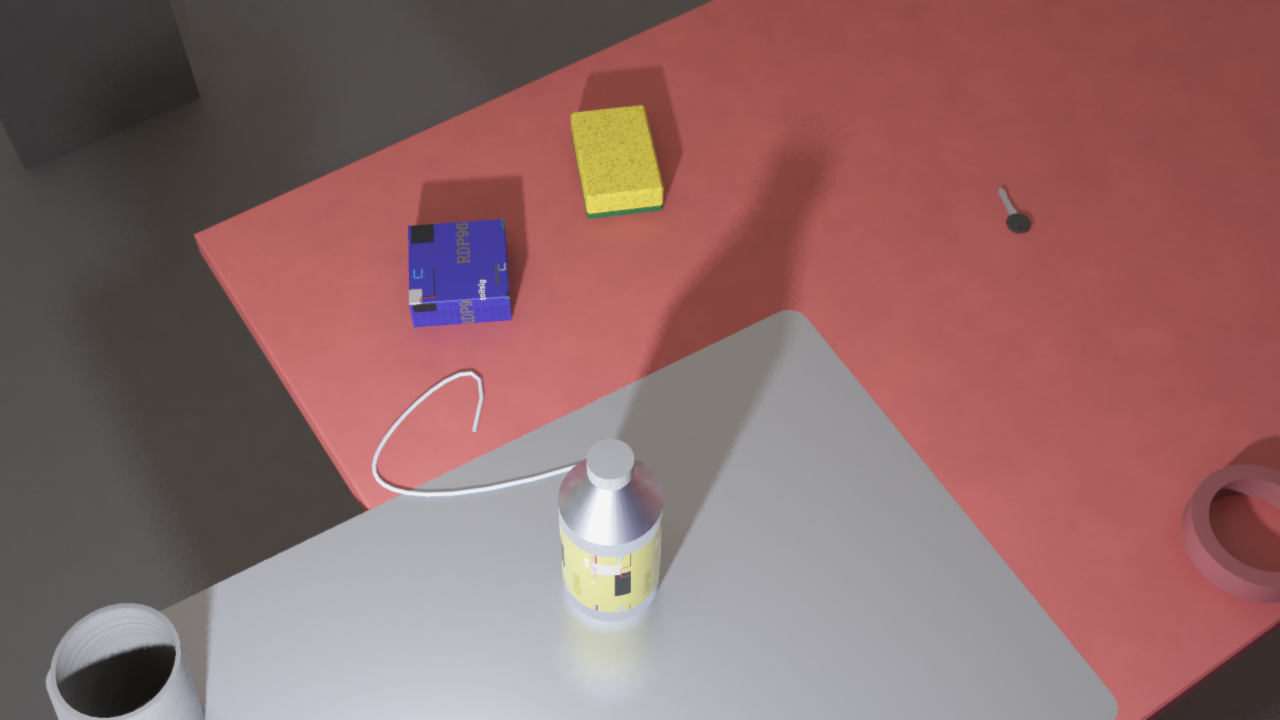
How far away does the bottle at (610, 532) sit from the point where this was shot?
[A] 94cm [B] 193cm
[A] 94cm
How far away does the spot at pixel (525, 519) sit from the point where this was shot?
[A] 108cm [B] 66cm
[A] 108cm
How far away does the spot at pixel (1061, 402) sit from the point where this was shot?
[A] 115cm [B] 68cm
[A] 115cm
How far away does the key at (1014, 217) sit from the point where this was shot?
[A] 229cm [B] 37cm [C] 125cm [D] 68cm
[C] 125cm
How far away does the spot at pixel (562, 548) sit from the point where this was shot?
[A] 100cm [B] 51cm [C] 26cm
[A] 100cm
